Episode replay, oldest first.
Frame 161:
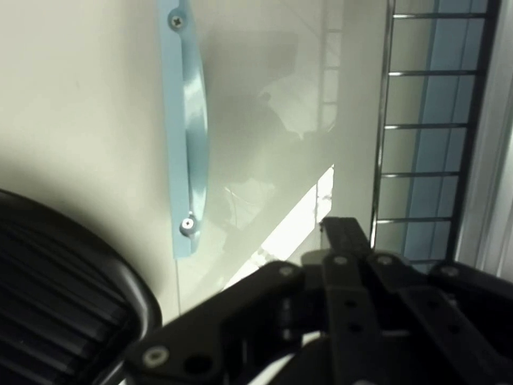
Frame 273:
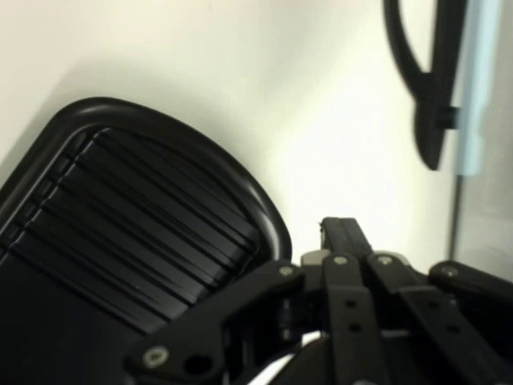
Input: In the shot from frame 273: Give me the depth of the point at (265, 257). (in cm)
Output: 23.5 centimetres.
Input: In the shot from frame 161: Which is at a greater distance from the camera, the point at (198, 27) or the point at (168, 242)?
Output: The point at (168, 242).
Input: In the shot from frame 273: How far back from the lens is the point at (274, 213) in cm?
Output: 22.3 centimetres.
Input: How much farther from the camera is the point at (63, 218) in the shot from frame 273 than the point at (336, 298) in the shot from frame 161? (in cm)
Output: 14.1 centimetres.
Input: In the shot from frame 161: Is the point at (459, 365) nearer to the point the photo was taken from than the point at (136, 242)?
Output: Yep.
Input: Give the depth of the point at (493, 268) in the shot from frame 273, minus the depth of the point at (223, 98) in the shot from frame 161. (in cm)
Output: 4.5 centimetres.
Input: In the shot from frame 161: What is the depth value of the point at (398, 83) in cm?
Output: 24.2 centimetres.
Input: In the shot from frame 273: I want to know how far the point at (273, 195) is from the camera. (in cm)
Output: 25.1 centimetres.
